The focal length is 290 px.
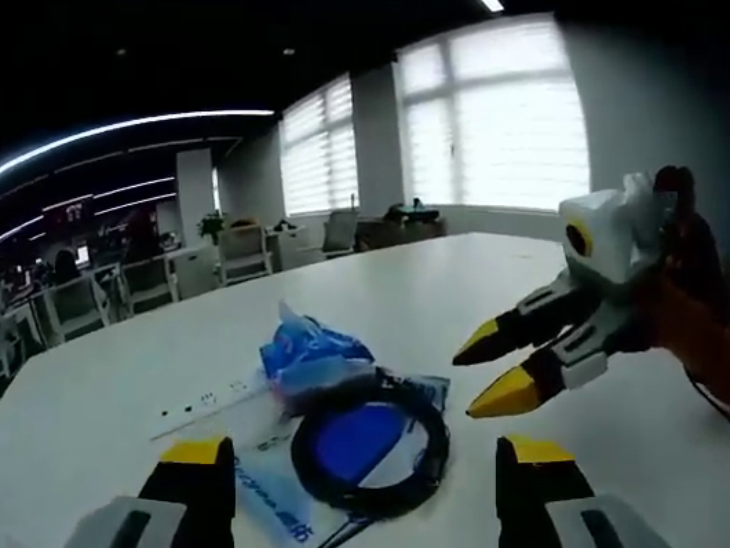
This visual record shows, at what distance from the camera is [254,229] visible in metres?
3.002

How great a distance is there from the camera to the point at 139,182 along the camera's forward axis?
4249 millimetres

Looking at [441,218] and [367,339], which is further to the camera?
[441,218]

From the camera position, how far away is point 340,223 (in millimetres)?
2917

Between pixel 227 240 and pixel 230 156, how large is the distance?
3925 millimetres

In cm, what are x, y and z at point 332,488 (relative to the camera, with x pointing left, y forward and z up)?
(2.4, 16.2, -14.9)

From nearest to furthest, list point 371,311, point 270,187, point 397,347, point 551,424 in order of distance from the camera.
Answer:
point 551,424
point 397,347
point 371,311
point 270,187

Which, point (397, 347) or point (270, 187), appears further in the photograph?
point (270, 187)

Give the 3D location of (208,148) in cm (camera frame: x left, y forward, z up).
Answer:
(314.5, 488.7, 263.4)

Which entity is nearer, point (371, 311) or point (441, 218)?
point (371, 311)

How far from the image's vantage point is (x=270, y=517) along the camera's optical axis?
13.4 cm

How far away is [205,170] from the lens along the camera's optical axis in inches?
191.33

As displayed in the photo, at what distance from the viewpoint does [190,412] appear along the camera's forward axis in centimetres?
26.7

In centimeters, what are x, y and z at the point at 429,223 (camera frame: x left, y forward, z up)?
(-52.3, 233.5, 42.0)

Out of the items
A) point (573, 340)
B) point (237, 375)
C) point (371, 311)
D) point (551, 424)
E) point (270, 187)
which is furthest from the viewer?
point (270, 187)

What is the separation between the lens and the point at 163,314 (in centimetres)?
63.7

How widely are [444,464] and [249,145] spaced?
613.5 centimetres

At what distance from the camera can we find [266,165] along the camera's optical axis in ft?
15.925

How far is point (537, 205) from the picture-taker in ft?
6.173

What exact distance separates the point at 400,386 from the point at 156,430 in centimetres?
28.4

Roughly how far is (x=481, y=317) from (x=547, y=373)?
35.0 cm

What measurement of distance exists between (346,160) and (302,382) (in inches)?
144.89

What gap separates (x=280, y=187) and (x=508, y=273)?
4.570m
